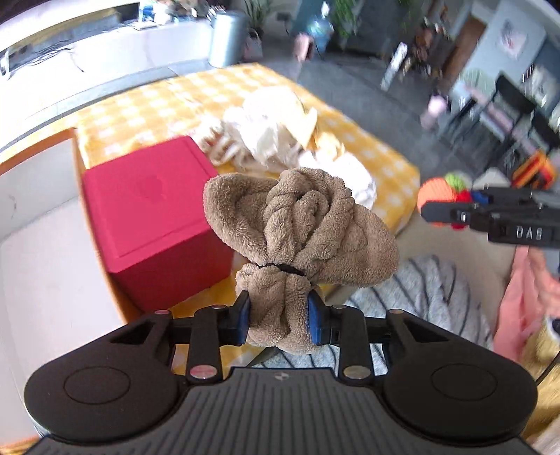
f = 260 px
**How far is the surface at (312,197) away from the knotted brown fleece cloth located at (304,217)? [centimeters]**
It comes to 1.5 cm.

**The knotted brown fleece cloth located at (304,217) — depth? [centimeters]**
Somewhere near 15.6 cm.

**Judge whether the surface at (81,258) lies more than 58 cm away from the camera.**
No

**How far is the red box located at (153,217) from me, looking through this camera? [centimeters]**
Close to 18.0 cm.

**Depth estimate for the surface at (490,116), please. [centimeters]**
About 155.1 cm.

**Is the surface at (368,59) at a shallower depth than the surface at (295,77)?**
No

**The surface at (295,77) is how far from the red box located at (153,217)? [centimeters]**
Estimated: 185.8 cm.

**does the surface at (187,268) exceed 10 cm in distance from the camera**
Yes

